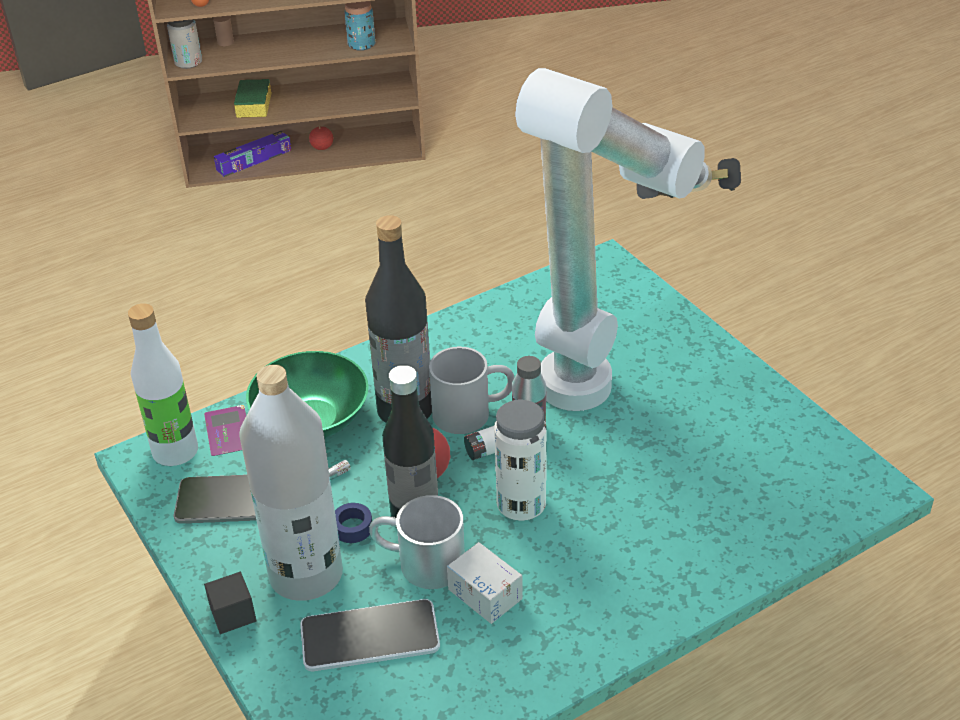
- What's the z-distance of the cube near (230,602) from the camera?
- 1.49 m
- Tell me the distance between the phone near (369,635) and the cube near (230,602).
- 0.16 m
- Roughly how far is the spot at (690,401) from the box near (485,582) in the actual scene?
- 0.44 m
- Distance of the jar near (520,459) relative to the spot at (6,528)?
- 1.31 m
- What distance is the jar near (520,459) from the camera at?
- 1.56 m
- between the phone near (369,635) and the spot at (342,140) which is further from camera
- the spot at (342,140)
- What distance separates the spot at (477,411) from the camera?
- 1.73 m
- distance camera the spot at (626,525)
- 1.62 m
